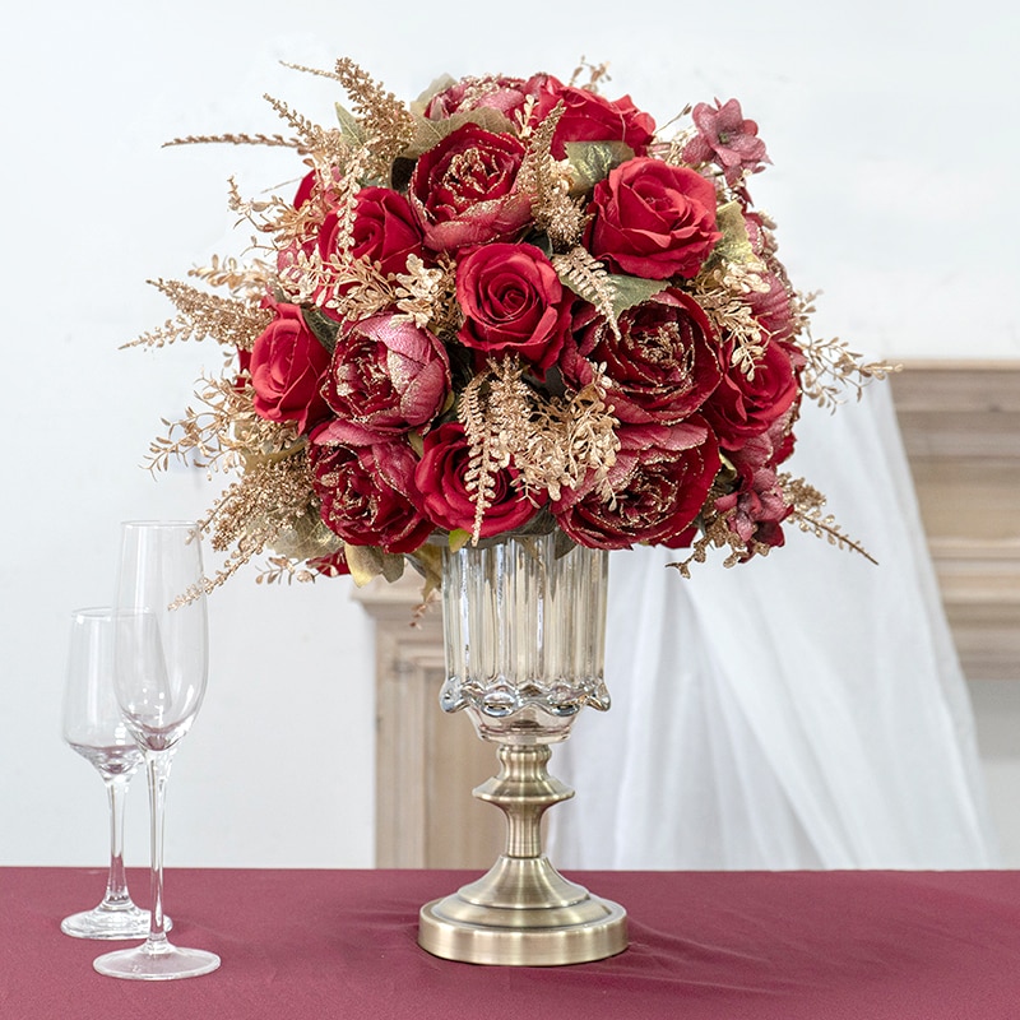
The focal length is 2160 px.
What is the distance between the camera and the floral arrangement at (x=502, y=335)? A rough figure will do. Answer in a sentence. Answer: Looking through the camera, the floral arrangement at (x=502, y=335) is about 43 inches away.
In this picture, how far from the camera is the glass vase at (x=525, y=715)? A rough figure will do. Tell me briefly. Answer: The glass vase at (x=525, y=715) sits 47 inches from the camera.
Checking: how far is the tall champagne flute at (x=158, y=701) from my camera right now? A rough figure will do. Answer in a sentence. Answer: From the viewpoint of this photo, the tall champagne flute at (x=158, y=701) is 45 inches away.
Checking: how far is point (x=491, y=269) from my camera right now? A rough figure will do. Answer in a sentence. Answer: Relative to the camera, point (x=491, y=269) sits at a depth of 43 inches.
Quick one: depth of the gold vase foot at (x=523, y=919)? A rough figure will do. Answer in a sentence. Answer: The photo places the gold vase foot at (x=523, y=919) at a depth of 47 inches.
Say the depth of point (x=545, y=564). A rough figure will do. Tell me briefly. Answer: The photo places point (x=545, y=564) at a depth of 47 inches.
